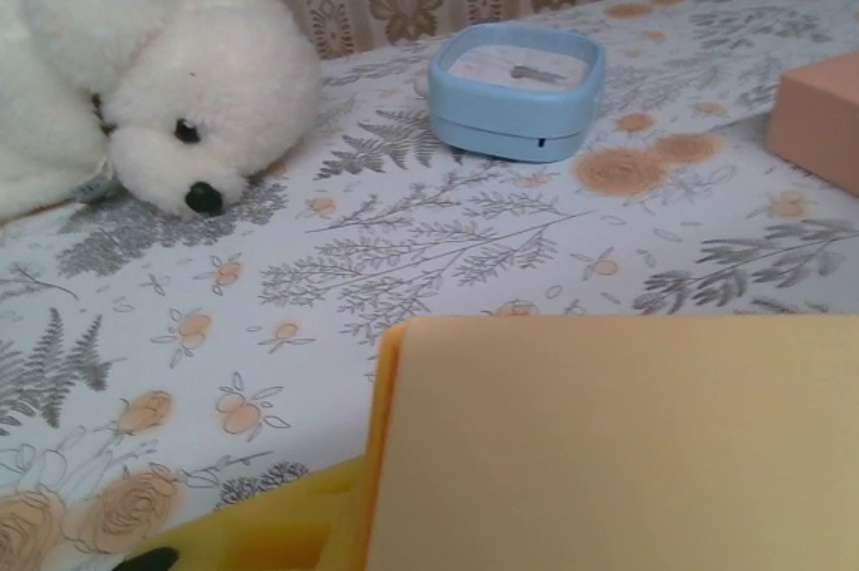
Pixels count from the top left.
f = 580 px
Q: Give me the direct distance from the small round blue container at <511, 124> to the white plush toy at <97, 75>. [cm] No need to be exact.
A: 20
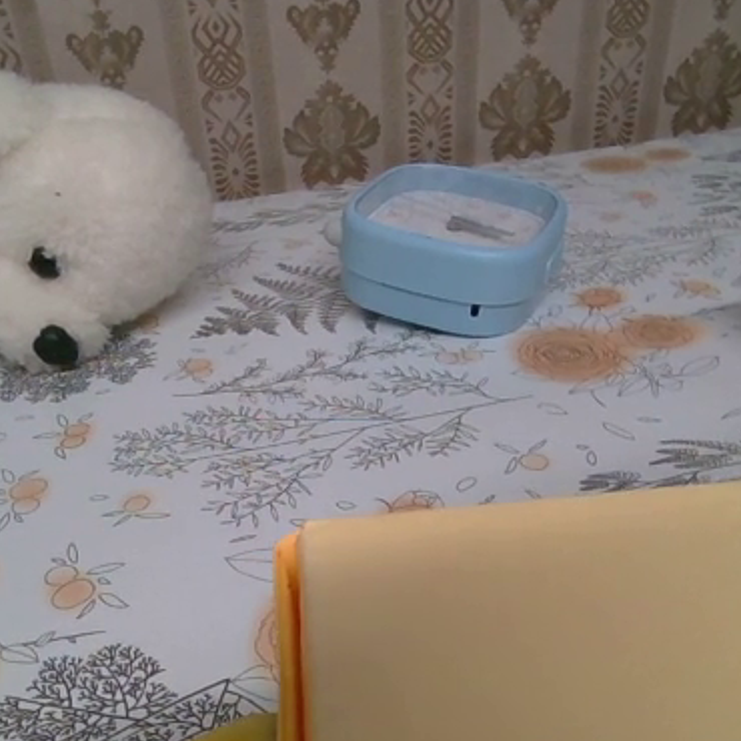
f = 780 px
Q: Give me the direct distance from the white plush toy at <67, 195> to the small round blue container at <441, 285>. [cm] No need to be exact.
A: 15
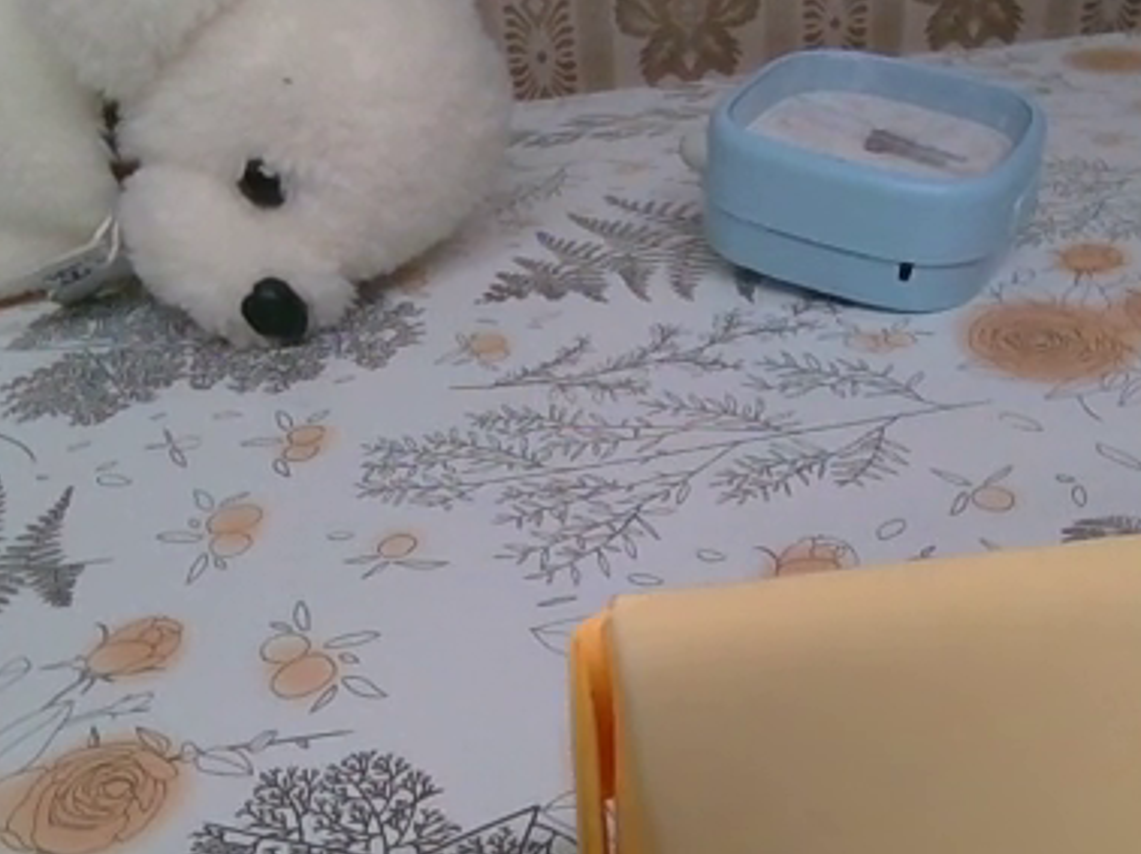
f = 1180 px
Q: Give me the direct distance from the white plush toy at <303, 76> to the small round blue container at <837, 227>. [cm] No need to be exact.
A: 15
